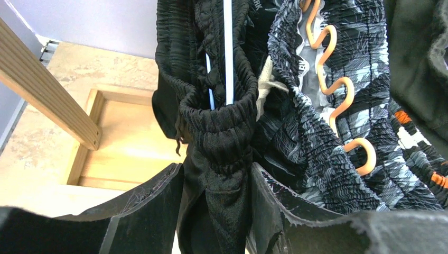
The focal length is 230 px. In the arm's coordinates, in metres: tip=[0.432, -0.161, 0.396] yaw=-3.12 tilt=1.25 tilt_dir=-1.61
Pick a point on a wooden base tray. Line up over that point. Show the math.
Wooden base tray: pixel (136, 152)
Going straight down, the gripper lands at: (215, 167)
Offset right in the image ≈ -0.136 m
Offset up in the image ≈ 0.122 m
Image right, in the arm's axes = (cos(yaw), sin(yaw)) = (cos(-3.12), sin(-3.12)) = (-1.000, -0.022)
Image up, in the arm's axes = (-sin(yaw), cos(yaw)) = (0.022, -1.000)
Move = offset right × image right + offset up × image up = -0.136 × (-1.000, -0.022) + 0.122 × (0.022, -1.000) = (0.139, -0.119) m
Target = tip + move = (0.432, -0.161) + (0.139, -0.119) = (0.571, -0.280) m
Distance to move = √(0.139² + (-0.119)²) = 0.183 m
Lined up before the move (within 0.02 m)? 0.183 ≥ 0.02, so no
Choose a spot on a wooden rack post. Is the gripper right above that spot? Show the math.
Wooden rack post: pixel (25, 76)
Going straight down, the gripper lands at: (215, 167)
Offset right in the image ≈ -0.214 m
Offset up in the image ≈ 0.128 m
Image right, in the arm's axes = (cos(yaw), sin(yaw)) = (cos(-3.12), sin(-3.12)) = (-1.000, -0.022)
Image up, in the arm's axes = (-sin(yaw), cos(yaw)) = (0.022, -1.000)
Move = offset right × image right + offset up × image up = -0.214 × (-1.000, -0.022) + 0.128 × (0.022, -1.000) = (0.217, -0.123) m
Target = tip + move = (0.432, -0.161) + (0.217, -0.123) = (0.649, -0.284) m
Distance to move = √(0.217² + (-0.123)²) = 0.249 m
Lined up (within 0.02 m)? 0.249 ≥ 0.02, so no
